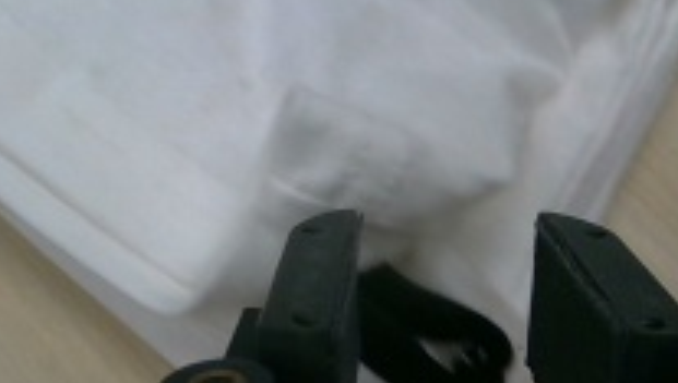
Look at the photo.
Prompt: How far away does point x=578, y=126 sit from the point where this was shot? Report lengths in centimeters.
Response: 14.1

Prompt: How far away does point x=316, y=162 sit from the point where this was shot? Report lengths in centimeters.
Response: 13.4

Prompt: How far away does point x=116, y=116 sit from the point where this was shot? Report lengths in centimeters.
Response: 14.5

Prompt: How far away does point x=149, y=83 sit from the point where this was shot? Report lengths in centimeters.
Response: 15.0

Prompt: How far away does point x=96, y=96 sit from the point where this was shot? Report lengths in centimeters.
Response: 14.8

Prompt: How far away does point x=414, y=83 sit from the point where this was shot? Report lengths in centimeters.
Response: 14.5

